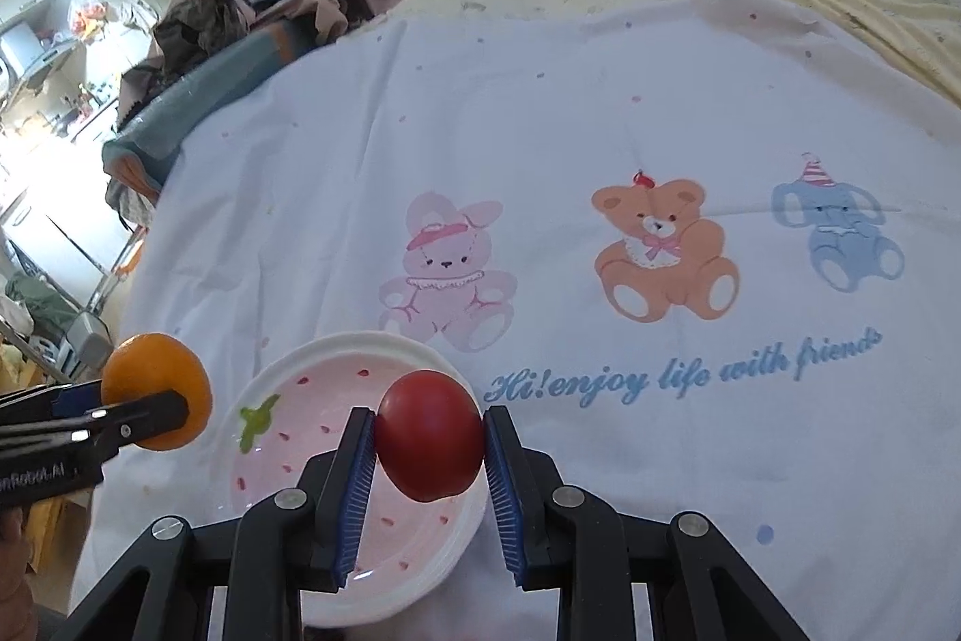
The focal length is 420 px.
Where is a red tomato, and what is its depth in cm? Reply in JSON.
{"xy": [429, 433], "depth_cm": 10.7}
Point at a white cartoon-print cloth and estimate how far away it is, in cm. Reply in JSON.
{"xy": [781, 375], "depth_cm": 18.0}
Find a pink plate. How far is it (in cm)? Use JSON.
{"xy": [413, 544], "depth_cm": 21.9}
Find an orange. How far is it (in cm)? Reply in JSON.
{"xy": [148, 362], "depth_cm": 16.9}
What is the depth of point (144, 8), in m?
1.797
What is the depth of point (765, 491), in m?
0.152
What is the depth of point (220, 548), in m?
0.063
